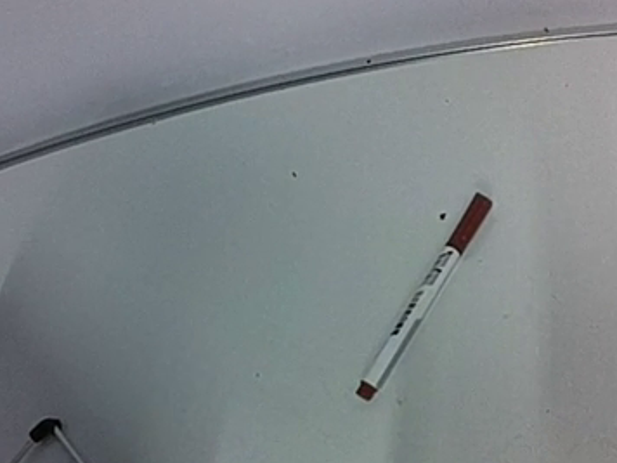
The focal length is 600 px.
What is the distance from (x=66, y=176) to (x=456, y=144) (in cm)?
38.5

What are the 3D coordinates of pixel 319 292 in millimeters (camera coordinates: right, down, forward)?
(7, 38, 369)

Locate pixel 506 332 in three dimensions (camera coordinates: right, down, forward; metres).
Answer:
(0.107, 0.053, 0.306)

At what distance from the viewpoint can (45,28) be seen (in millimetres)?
524

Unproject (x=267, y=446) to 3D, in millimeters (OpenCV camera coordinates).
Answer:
(-23, 121, 322)

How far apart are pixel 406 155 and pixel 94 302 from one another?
26.2 centimetres

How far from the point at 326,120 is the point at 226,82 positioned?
151 mm

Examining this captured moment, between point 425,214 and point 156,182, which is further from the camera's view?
point 156,182

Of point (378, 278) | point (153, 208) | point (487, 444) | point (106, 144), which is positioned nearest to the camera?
point (487, 444)

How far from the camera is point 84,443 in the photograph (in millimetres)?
374

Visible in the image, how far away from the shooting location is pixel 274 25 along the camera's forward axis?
1.629 ft

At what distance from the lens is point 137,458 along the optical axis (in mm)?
351

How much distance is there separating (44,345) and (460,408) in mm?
331

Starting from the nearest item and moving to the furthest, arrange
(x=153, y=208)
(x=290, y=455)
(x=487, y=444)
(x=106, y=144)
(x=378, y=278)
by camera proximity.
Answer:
(x=487, y=444), (x=290, y=455), (x=378, y=278), (x=153, y=208), (x=106, y=144)

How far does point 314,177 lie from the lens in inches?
16.80

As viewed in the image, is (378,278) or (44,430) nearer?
(378,278)

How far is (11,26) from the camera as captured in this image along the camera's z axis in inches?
20.61

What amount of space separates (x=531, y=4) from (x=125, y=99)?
15.85 inches

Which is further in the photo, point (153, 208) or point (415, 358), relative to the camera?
point (153, 208)

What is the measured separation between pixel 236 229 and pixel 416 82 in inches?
6.92

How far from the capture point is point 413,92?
0.438m

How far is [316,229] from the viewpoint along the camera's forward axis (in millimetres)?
398

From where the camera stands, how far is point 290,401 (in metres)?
0.334
